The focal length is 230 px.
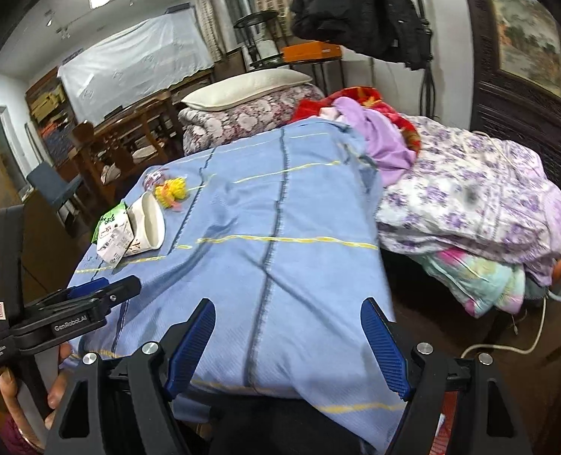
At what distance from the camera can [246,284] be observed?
0.207 m

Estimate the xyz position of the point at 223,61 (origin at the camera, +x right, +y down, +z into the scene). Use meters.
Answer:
(-0.744, -2.136, 2.334)

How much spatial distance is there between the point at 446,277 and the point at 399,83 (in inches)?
47.74

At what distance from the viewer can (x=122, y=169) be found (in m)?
0.979

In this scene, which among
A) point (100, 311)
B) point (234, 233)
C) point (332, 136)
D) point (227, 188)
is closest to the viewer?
point (100, 311)

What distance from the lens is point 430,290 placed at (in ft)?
2.076

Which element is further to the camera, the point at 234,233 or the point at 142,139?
the point at 142,139

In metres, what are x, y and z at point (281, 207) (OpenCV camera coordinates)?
(0.001, -0.023, 0.274)

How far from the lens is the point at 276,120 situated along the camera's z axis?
112.8cm

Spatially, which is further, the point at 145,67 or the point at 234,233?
the point at 145,67

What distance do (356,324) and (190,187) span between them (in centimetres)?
35.1

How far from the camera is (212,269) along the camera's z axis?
0.230 m

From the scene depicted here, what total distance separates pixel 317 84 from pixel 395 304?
65.28 inches

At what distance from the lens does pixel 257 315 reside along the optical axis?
0.597 feet

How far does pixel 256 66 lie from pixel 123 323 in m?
1.928

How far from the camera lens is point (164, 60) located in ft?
7.248

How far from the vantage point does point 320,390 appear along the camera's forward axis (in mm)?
132

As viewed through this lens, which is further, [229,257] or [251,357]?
[229,257]

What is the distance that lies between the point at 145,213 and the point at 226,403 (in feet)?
0.843

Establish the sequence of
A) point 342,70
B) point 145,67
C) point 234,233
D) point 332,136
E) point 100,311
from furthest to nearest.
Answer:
point 145,67 → point 342,70 → point 332,136 → point 234,233 → point 100,311

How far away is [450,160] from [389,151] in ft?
0.943

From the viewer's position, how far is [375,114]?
61.8 cm

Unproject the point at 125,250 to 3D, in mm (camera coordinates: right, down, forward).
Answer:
(-215, 28, 268)
